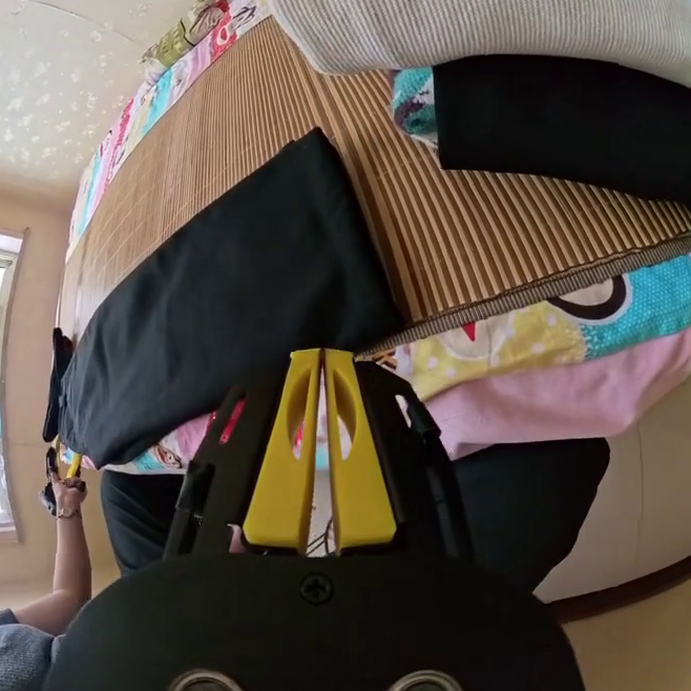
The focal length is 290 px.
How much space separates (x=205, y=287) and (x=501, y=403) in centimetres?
30.5

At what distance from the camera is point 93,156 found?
1.103 m

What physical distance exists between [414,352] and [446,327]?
0.097 feet

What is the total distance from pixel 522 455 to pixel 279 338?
21.9cm

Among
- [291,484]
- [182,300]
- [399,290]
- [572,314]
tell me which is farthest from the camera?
[182,300]

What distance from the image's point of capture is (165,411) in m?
0.330

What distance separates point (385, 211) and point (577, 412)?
0.215 metres

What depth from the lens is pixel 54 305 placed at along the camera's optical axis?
1192 mm

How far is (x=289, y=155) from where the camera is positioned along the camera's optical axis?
26.3cm

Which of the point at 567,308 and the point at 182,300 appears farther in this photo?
the point at 182,300

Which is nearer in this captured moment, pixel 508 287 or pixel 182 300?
pixel 508 287

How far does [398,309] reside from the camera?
0.728 feet

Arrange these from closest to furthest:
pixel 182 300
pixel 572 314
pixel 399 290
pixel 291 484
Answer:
pixel 291 484
pixel 572 314
pixel 399 290
pixel 182 300

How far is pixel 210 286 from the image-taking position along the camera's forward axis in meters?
0.297

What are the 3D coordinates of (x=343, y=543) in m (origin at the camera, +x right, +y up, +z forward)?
(0.000, -0.043, 0.056)

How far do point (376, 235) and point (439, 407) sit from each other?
146 millimetres

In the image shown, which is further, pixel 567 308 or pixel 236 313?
pixel 236 313

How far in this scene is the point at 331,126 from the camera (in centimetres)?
28.0

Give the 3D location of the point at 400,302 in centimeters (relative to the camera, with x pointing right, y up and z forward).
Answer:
(4.2, 3.3, 22.2)

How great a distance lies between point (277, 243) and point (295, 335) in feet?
0.298

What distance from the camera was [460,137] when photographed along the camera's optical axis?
0.127 meters

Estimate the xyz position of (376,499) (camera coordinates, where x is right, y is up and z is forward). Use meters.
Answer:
(0.008, -0.037, 0.065)

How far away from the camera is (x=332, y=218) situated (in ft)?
0.776
